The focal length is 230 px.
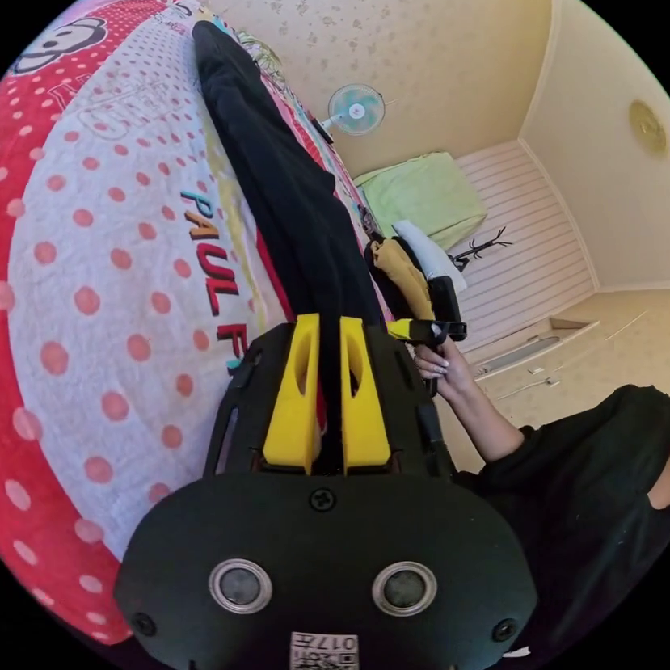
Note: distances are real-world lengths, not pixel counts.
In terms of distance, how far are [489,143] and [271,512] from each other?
353.9cm

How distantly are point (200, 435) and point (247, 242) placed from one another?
0.509 ft

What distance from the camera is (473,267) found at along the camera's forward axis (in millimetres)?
2291

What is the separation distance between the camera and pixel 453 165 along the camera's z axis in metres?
1.881

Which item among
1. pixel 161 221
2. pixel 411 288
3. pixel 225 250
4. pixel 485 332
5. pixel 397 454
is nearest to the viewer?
pixel 397 454

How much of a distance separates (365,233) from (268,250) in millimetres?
823

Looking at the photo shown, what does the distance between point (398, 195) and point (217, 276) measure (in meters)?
2.566

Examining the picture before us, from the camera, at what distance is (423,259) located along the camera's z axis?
927 mm

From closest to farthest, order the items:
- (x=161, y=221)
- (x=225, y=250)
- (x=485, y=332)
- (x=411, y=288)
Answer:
1. (x=161, y=221)
2. (x=225, y=250)
3. (x=411, y=288)
4. (x=485, y=332)

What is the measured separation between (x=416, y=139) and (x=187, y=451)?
278.6 centimetres

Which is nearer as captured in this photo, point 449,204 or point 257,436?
point 257,436

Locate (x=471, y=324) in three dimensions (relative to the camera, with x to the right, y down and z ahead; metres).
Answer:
(1.631, -0.111, 2.442)

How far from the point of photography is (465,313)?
95.86 inches

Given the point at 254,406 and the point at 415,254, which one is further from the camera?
the point at 415,254

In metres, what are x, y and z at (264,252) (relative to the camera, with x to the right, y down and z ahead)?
(-0.066, -0.076, 0.198)

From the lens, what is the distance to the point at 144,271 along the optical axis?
0.089m

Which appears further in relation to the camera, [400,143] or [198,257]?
[400,143]

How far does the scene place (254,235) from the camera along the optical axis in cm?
19.4

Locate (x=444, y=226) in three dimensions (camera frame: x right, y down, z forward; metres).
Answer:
(1.162, -1.124, 2.071)

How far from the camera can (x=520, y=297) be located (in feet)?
7.030

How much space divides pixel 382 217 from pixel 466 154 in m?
1.527

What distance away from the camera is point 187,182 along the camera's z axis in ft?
0.420

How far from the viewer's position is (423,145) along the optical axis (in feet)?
5.961
